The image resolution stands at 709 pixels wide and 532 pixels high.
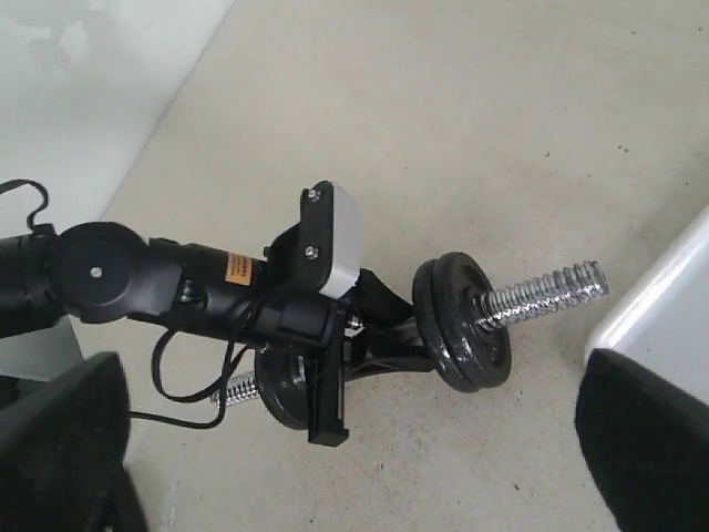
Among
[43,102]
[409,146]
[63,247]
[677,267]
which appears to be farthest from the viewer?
[43,102]

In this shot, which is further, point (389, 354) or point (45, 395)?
point (389, 354)

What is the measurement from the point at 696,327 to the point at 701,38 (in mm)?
211

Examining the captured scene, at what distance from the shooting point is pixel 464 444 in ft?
1.323

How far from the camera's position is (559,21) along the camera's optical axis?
18.87 inches

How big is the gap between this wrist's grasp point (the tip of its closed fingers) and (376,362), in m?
0.243

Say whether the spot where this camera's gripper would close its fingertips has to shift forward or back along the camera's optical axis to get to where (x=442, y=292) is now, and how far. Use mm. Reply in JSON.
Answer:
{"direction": "forward", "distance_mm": 223}

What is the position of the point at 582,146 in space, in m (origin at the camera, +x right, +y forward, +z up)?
(0.178, 0.426, 0.073)

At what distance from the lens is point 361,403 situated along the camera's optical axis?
0.471 metres

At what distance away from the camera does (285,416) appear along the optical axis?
0.374 metres

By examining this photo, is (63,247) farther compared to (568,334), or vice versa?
(568,334)

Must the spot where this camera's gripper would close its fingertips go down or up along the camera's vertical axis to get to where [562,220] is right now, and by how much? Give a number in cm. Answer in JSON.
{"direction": "up", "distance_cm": 4.8}

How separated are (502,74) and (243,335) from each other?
0.333 m

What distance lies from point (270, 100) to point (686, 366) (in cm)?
57.1

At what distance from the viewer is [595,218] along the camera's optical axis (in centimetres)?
40.1

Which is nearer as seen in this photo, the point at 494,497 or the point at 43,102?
the point at 494,497

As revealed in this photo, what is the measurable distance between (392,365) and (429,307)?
0.049 meters

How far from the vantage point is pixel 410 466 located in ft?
1.392

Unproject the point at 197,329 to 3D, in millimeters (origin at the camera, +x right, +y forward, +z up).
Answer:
(-97, 343, -55)

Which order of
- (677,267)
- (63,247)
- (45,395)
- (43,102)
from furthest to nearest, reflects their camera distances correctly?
(43,102)
(677,267)
(63,247)
(45,395)

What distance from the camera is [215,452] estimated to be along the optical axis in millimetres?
562

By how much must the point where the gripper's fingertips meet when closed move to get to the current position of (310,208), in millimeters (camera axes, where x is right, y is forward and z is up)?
(-25, 215, 52)

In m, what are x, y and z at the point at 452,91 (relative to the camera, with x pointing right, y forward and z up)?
(0.097, 0.531, 0.145)

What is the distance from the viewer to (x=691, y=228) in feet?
1.159

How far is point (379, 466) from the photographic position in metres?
0.440

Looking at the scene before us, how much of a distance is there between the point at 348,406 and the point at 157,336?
0.332 m

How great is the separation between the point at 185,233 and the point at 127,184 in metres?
0.237
